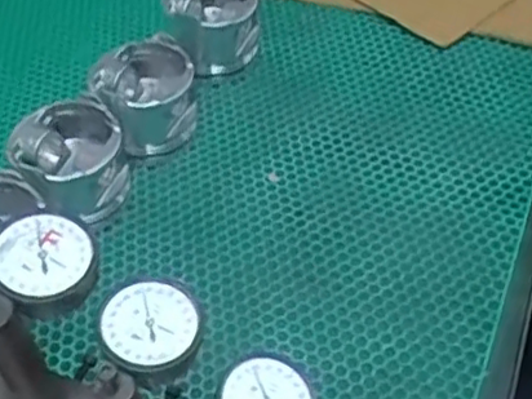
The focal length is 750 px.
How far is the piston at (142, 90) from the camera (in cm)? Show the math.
Endpoints: (144, 38), (144, 158)
Real size ≈ 12.1 cm
Size in the image = 158 - 38 = 120 px
Distance from the camera = focal length × real size / size in the image = 750 × 12.1 / 120 = 75.6 cm
